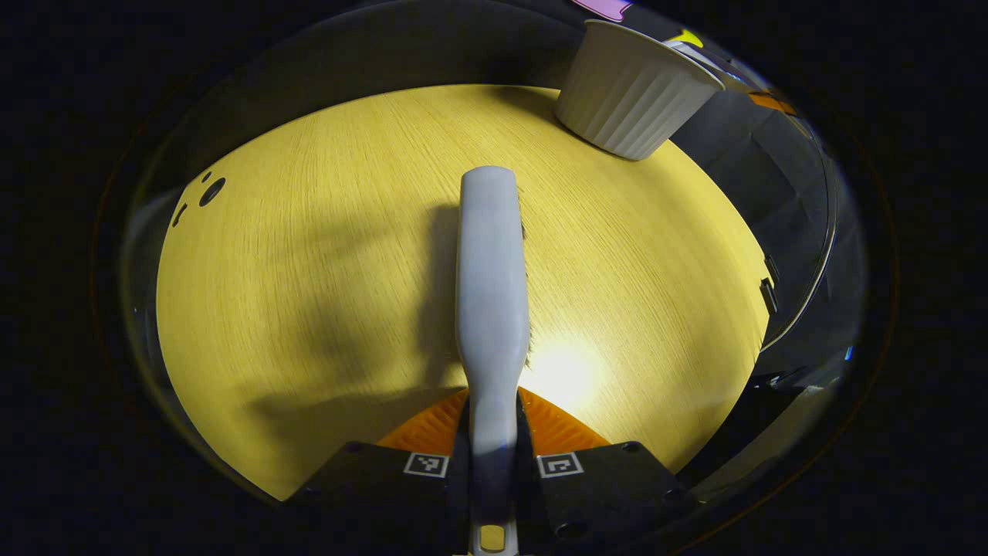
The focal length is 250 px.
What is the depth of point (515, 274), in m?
0.12
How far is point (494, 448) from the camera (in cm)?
8.5
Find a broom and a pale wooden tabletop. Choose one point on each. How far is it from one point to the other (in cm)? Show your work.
Broom: pixel (491, 269), depth ≈ 12.1 cm
Pale wooden tabletop: pixel (324, 255), depth ≈ 15.8 cm
Difference across the image ≈ 13.1 cm
Depth difference = 15.8 - 12.1 = 3.7 cm
Total distance = √(difference across the image² + depth difference²) = √(13.1² + 3.7²) = 13.6 cm
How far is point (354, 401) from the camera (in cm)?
12.9
